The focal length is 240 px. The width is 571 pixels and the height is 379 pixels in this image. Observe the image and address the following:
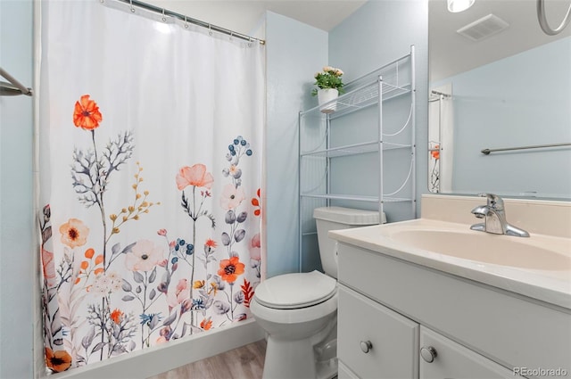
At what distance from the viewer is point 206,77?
1433mm

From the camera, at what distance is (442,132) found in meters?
1.10

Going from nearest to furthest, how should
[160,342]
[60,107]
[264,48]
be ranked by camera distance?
1. [60,107]
2. [160,342]
3. [264,48]

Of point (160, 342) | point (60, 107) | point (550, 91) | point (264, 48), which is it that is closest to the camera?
point (550, 91)

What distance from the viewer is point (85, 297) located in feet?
3.82

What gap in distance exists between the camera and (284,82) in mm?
1648

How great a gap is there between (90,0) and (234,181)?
111cm

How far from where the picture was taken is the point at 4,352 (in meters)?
0.78

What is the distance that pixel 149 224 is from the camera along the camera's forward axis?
1.29 metres

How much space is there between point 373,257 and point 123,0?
5.55 ft

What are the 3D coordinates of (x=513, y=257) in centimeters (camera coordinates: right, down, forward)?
(69, 21, 74)

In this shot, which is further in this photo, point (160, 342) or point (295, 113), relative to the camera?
point (295, 113)

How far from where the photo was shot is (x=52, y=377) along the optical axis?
3.60ft

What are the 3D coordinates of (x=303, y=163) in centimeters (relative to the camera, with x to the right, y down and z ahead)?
(13, -18, 173)

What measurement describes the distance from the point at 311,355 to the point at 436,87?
4.56 ft

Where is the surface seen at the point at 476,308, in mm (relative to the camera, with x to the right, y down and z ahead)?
(377, 234, 481)

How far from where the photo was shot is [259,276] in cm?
161

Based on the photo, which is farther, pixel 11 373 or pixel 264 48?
pixel 264 48

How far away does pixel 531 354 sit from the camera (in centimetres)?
41

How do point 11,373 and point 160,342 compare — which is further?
point 160,342

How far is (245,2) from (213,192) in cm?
118

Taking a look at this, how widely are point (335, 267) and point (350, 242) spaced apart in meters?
0.70

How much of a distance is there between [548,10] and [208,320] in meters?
2.03
